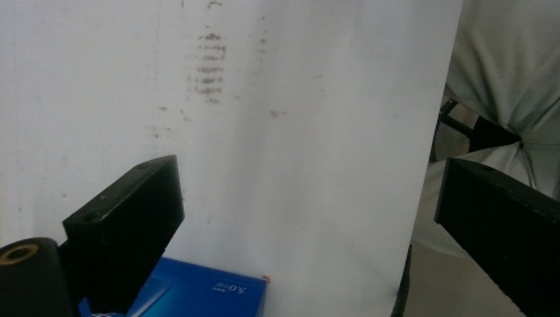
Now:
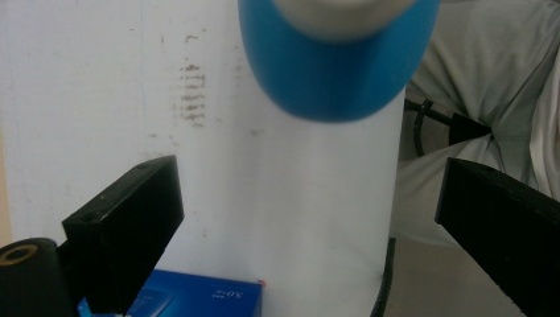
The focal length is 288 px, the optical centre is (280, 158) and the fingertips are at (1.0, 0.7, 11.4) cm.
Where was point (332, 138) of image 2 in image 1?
[358, 125]
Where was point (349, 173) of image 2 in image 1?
[373, 167]
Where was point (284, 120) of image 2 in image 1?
[307, 101]
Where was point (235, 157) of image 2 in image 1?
[250, 139]
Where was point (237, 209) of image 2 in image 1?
[246, 196]
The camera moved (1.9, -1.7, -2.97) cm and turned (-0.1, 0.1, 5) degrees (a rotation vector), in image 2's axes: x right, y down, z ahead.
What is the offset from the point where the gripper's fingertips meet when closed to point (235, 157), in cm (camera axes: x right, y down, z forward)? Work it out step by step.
Match in image 1: (250, 139)
Lens distortion: small
With the camera's turn undone = (250, 139) rotated by (0.1, -0.1, -5) degrees = (248, 141)
Disparity in y = 141 − 157 = -16 px
Pixels from centre = 141 − 158 = -17 px
Depth = (focal length × move down − pixels from centre × move ahead) ÷ disparity = (288 × (-1.7) − (-17) × (-2.97)) ÷ (-16) = (-489.6 − 50.49) ÷ (-16) = -540.09 ÷ (-16) = 33.8 cm
Right of the camera = (x − centre x) × depth ÷ focal length = (235 − 280) × 33.8 ÷ 288 = -5.3 cm
Down from the camera = (y − centre y) × depth ÷ focal length = (157 − 158) × 33.8 ÷ 288 = -0.1 cm
Offset = (right, down, depth) − fingertips = (-5.3, -0.1, 33.8) − (1.0, 0.7, 11.4) = (-6.3, -0.8, 22.4) cm
If I closed now, would that point be between the fingertips? no
